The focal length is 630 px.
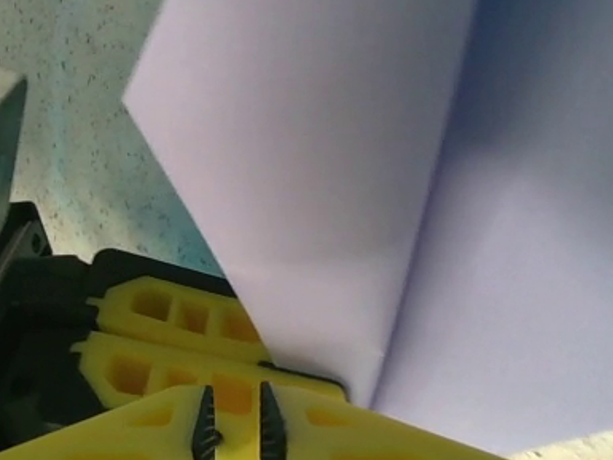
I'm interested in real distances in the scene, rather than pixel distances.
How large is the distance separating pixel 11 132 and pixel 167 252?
112 millimetres

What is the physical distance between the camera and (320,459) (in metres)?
0.069

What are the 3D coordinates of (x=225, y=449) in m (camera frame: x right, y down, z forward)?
(-0.017, 0.045, 0.129)

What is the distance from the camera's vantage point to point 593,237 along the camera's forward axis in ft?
0.416

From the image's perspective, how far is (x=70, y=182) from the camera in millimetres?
279

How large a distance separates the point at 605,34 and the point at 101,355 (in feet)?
0.393

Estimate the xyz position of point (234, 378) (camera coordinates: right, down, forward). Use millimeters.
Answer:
(-16, 33, 142)

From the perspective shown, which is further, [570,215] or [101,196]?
[101,196]

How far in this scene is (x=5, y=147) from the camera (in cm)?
12.6

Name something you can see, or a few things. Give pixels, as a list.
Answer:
- paper (433, 116)

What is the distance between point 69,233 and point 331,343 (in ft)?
0.608

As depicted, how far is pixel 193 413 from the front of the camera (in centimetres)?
8.0

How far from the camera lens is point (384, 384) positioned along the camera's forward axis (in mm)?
162

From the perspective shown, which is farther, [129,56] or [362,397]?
[129,56]

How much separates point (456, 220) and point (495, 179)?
1.3 cm

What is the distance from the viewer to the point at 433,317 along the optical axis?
15.2 cm

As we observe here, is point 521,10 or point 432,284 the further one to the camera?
point 432,284

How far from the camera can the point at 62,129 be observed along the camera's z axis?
276mm
